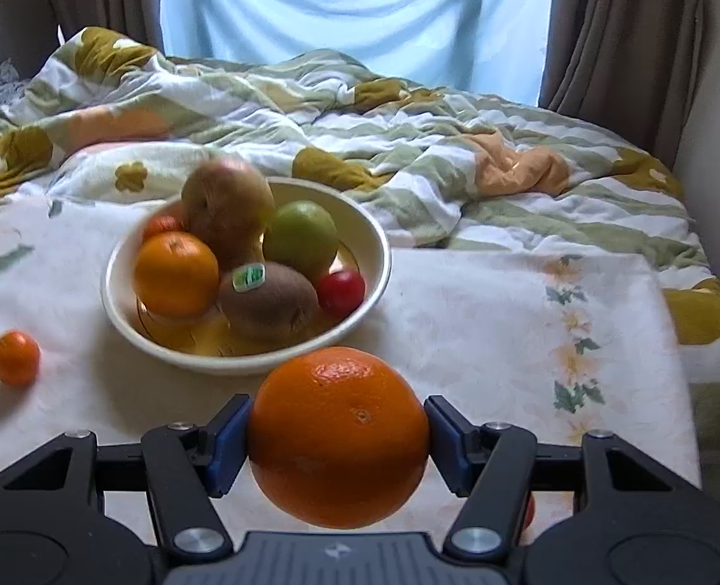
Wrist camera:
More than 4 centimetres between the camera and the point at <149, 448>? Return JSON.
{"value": true}
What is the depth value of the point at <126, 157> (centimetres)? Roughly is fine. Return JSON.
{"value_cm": 76}
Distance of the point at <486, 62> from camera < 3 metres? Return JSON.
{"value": true}
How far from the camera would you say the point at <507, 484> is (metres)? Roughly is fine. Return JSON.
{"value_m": 0.07}
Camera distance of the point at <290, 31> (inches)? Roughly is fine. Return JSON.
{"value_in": 54}
